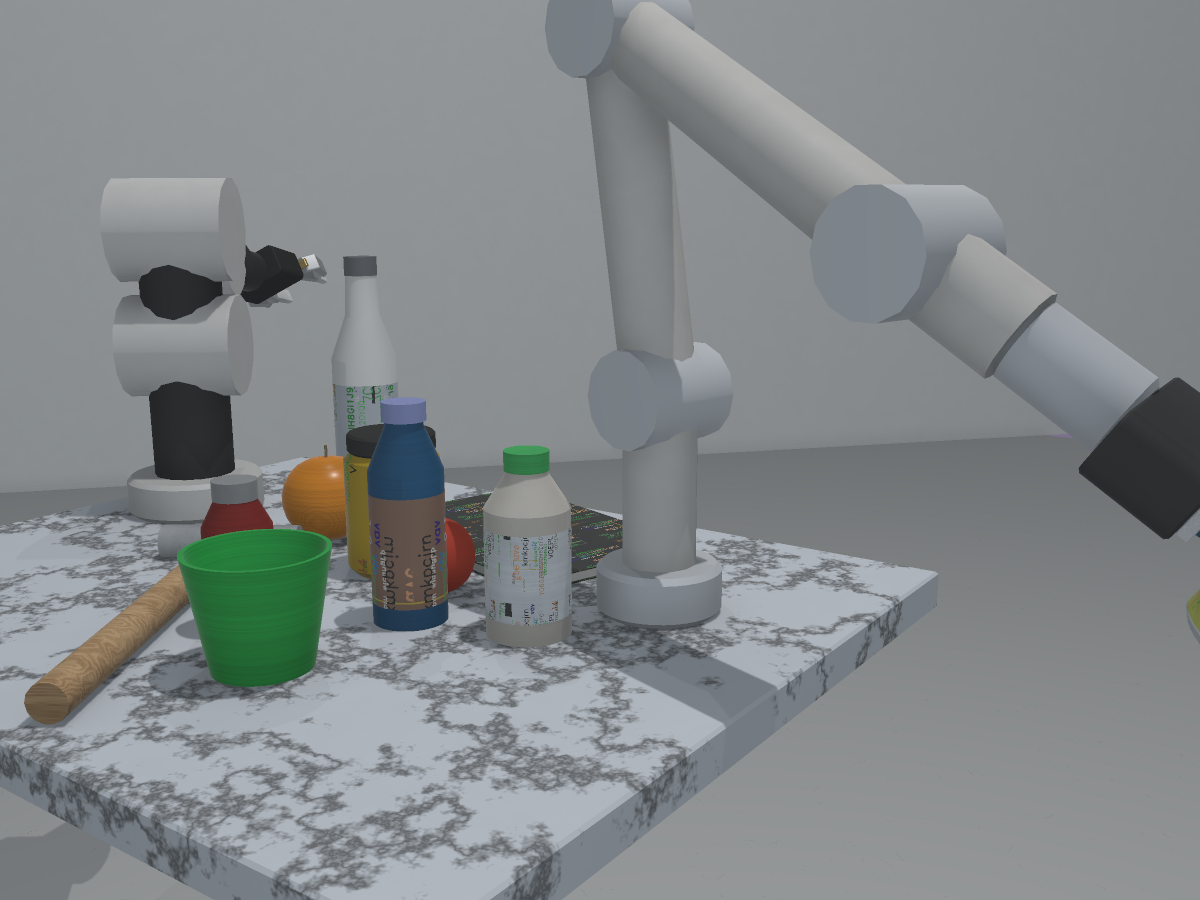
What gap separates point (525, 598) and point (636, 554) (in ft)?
0.30

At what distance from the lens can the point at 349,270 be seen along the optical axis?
3.546 feet

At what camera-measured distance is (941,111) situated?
4654 millimetres

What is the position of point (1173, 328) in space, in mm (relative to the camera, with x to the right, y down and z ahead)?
(2462, -522, 5107)

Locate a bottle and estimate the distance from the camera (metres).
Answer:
[527, 553], 0.755 metres

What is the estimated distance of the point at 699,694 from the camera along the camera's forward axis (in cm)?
69.6

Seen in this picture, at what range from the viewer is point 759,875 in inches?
70.69

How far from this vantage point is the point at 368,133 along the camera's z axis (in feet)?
13.66

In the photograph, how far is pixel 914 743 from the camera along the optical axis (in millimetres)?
2226

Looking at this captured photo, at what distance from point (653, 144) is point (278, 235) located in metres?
3.62

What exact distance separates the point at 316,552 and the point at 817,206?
375 millimetres

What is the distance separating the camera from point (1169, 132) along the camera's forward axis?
4.91 metres

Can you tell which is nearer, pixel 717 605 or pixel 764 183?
pixel 764 183

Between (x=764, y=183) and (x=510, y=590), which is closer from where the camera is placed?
(x=764, y=183)

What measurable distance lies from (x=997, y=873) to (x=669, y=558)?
1.27 metres

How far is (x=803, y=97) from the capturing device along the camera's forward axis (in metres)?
4.51

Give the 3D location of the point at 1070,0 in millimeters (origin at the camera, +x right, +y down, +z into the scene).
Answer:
(1854, -1771, 4688)

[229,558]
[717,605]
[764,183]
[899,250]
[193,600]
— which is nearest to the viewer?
[899,250]
